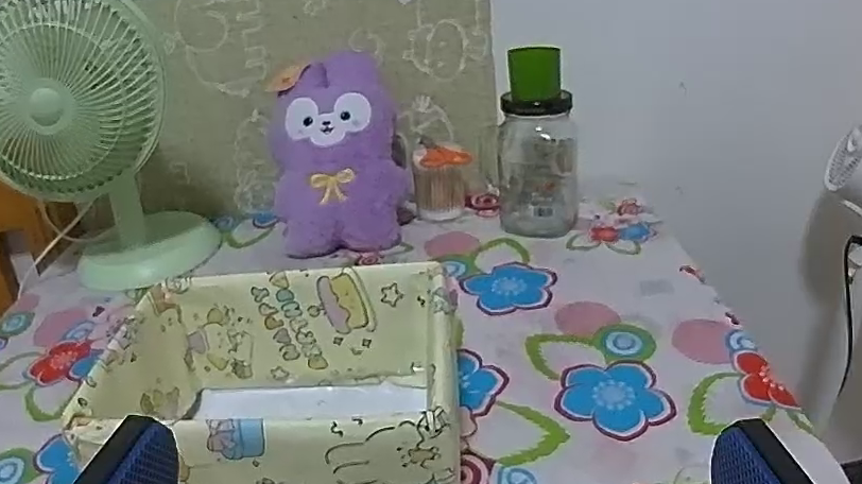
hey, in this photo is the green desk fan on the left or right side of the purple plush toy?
Left
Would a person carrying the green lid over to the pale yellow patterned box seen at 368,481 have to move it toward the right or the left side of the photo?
Left
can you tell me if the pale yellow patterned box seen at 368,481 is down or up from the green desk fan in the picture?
Down
